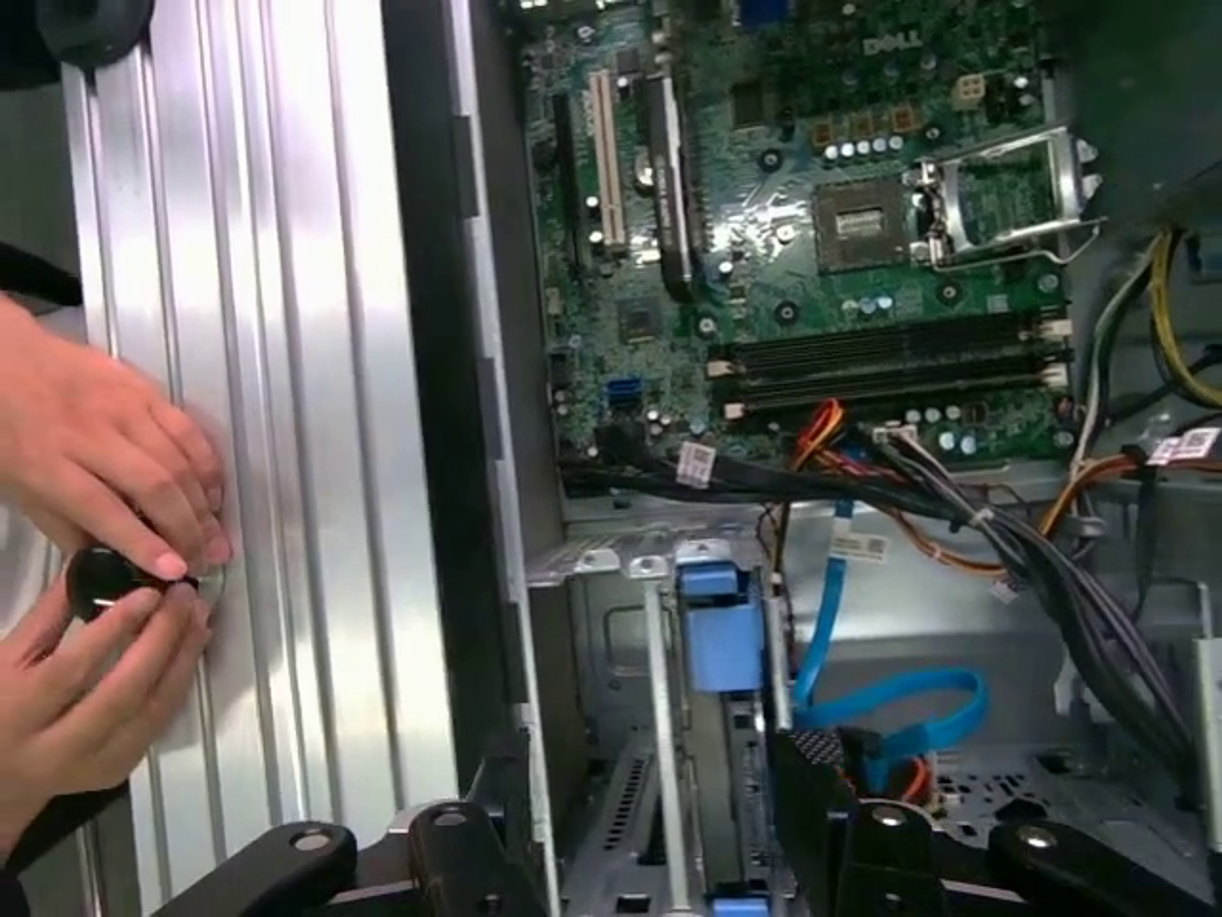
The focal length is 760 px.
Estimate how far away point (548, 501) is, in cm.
35.5
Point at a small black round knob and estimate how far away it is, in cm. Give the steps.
Pixel: (113, 575)
Edge pixels: (102, 547), (123, 597)
Apparent span = √((123 − 102)² + (597 − 547)²) = 54 px
Physical span ≈ 2.9 cm
Distance from the camera = focal length × physical span / apparent span = 760 × 2.9 / 54 = 40.8 cm
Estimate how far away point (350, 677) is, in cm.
43.1
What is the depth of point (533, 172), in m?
0.39
